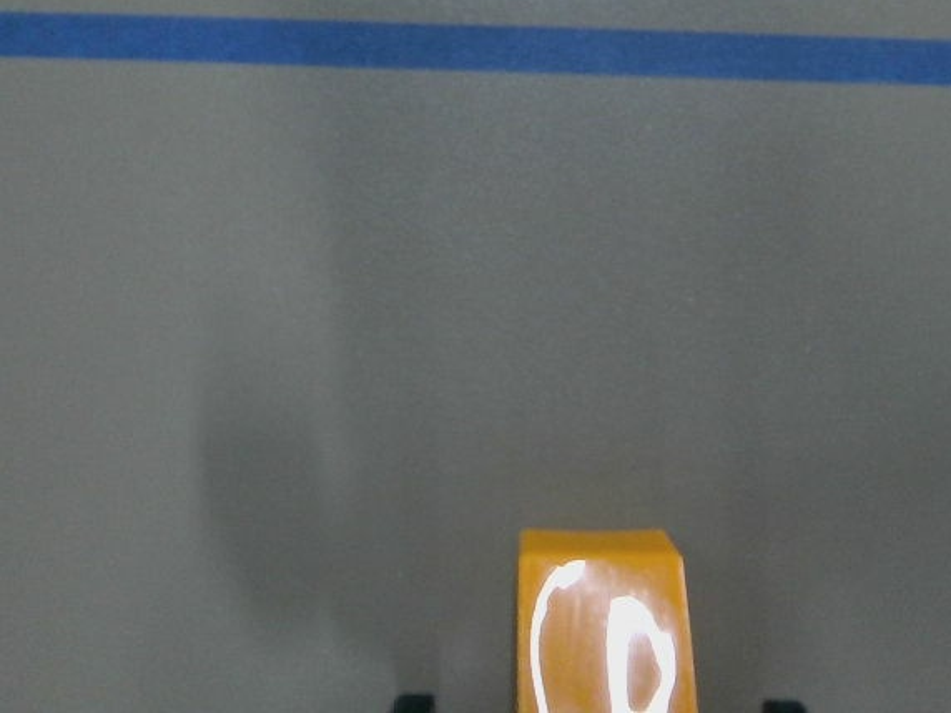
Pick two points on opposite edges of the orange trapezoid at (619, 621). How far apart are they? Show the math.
Physical span ≈ 3.1 cm
Opposite edges: (516, 621), (689, 621)
Span in pixels = 689 - 516 = 173 px
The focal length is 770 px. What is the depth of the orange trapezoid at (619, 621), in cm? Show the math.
Depth = focal length * physical span / span in pixels = 770 * 3.1 / 173 = 13.8 cm
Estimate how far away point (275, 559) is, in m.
0.163
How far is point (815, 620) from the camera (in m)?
0.163
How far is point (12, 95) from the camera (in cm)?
16.5
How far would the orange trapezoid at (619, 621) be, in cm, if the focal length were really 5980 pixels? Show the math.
Depth = focal length * physical span / span in pixels = 5980 * 3.1 / 173 = 107.2 cm
